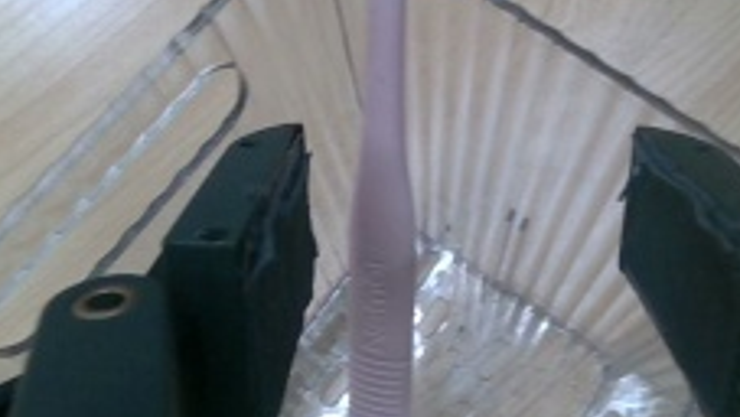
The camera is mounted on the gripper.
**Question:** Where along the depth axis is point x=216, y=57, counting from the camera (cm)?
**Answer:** Roughly 11.4 centimetres

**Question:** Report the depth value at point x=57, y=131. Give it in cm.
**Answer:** Roughly 23.4 centimetres

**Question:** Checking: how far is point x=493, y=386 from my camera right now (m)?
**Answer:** Roughly 0.189 metres

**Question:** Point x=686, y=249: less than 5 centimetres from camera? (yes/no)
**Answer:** No

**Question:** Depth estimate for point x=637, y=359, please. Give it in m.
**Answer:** Roughly 0.187 metres

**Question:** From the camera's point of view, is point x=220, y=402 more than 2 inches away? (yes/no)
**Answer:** Yes

